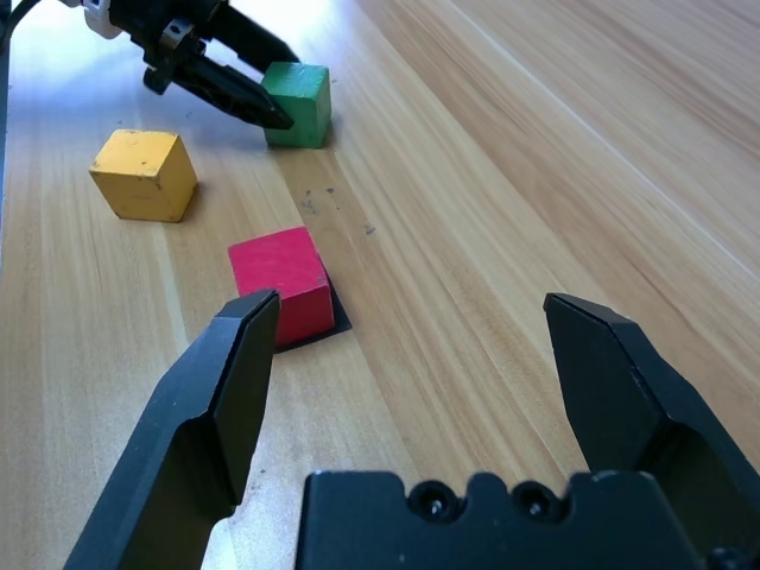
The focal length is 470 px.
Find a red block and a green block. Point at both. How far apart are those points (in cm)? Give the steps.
Red block: pixel (280, 260), depth ≈ 22.3 cm
Green block: pixel (299, 86), depth ≈ 30.5 cm
Offset in the image plane ≈ 11.7 cm
Depth offset = 30.5 − 22.3 = 8.2 cm
Distance = √(offset in the image plane² + depth offset²) = √(11.7² + 8.2²) = 14.3 cm
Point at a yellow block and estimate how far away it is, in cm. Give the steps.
Position in the image: (144, 172)
Opposite edges: (90, 171), (196, 179)
Apparent size = √((196 − 90)² + (179 − 171)²) = 106 px
Real size ≈ 6.0 cm
Distance = focal length × real size / apparent size = 470 × 6.0 / 106 = 26.6 cm
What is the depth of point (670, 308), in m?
0.254
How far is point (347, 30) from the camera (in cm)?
42.9
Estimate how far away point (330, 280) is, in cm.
26.3
